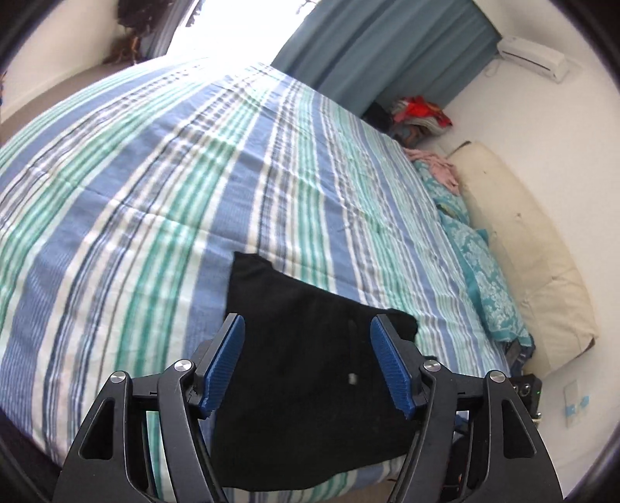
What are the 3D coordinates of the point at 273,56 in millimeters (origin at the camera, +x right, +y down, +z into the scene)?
(-328, -1930, 1696)

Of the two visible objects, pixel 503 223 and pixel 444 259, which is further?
pixel 503 223

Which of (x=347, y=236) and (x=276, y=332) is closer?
(x=276, y=332)

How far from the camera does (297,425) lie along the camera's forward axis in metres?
0.210

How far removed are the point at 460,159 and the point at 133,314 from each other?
198.4 cm

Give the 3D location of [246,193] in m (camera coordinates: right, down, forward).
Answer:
(-0.104, -0.107, 0.389)

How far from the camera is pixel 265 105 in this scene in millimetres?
690

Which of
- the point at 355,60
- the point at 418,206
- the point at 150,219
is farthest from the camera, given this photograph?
the point at 355,60

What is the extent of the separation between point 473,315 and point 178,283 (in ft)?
2.951

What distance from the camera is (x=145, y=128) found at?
0.331 metres

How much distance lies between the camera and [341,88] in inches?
71.51

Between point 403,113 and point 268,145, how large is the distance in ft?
6.367

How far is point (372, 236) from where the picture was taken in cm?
56.6

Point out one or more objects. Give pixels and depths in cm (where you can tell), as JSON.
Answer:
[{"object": "striped bedspread", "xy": [155, 201], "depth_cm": 28.0}, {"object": "black pants", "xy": [310, 372], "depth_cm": 25.5}, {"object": "cream headboard cushion", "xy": [535, 263]}]

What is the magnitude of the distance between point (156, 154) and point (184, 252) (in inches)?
8.26

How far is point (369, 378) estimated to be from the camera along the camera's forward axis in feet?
0.936

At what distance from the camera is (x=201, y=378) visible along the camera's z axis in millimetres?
67

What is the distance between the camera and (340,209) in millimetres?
544
